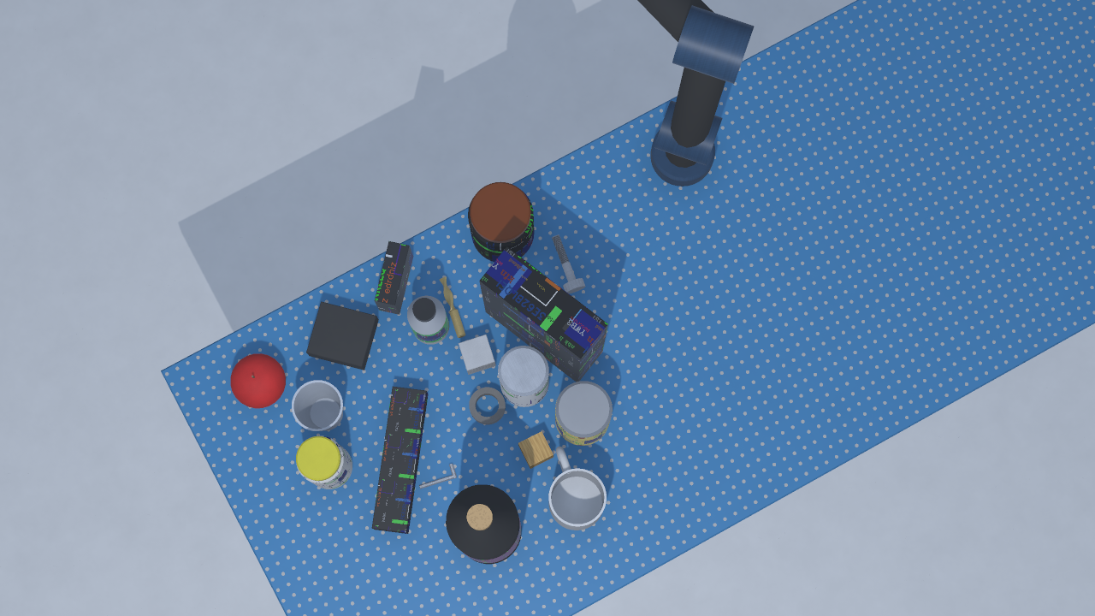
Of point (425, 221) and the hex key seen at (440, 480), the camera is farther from point (425, 221).
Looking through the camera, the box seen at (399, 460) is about 2.26 meters away.
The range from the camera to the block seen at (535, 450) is 2.26 meters.
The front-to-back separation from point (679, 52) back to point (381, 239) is 1.22 meters.
